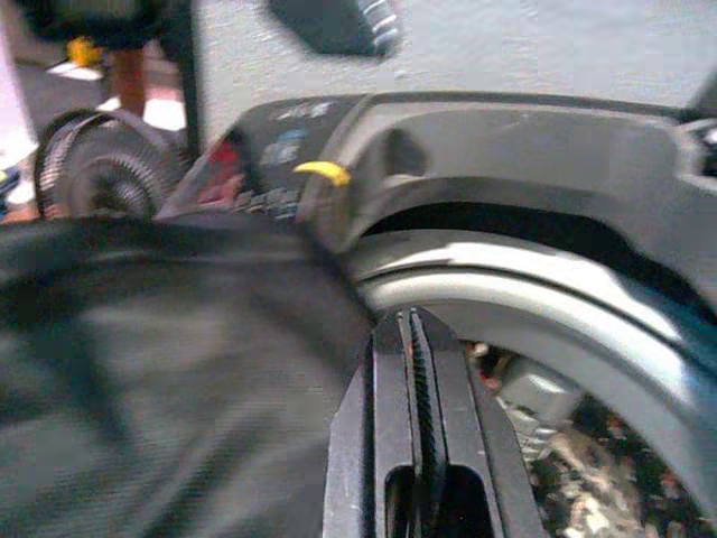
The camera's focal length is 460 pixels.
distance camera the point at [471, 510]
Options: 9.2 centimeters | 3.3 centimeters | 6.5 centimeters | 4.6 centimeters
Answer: 6.5 centimeters
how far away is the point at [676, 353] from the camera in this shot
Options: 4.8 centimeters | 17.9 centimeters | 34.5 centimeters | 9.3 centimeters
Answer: 34.5 centimeters
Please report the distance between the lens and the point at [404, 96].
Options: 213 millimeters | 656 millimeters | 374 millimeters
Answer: 374 millimeters
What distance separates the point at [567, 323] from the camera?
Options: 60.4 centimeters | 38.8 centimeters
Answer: 38.8 centimeters
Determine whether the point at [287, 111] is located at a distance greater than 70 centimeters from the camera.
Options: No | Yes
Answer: No
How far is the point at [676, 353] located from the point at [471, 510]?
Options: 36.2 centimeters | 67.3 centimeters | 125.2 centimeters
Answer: 36.2 centimeters
